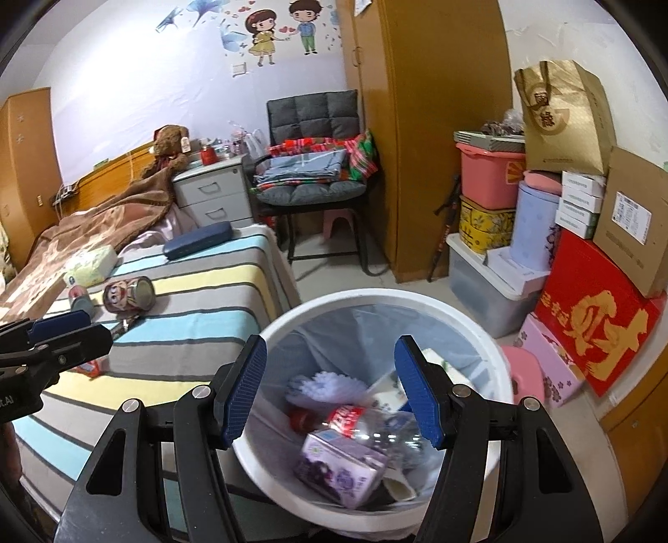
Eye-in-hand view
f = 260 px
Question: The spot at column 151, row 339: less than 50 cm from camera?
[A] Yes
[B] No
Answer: [A]

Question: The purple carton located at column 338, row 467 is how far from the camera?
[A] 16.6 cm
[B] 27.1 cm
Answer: [A]

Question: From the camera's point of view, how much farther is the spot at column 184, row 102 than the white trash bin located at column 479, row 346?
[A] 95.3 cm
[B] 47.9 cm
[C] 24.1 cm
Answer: [A]

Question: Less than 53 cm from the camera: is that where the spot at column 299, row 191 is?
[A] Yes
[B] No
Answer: [B]

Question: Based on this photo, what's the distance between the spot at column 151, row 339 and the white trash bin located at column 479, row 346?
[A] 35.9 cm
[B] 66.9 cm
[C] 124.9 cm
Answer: [A]

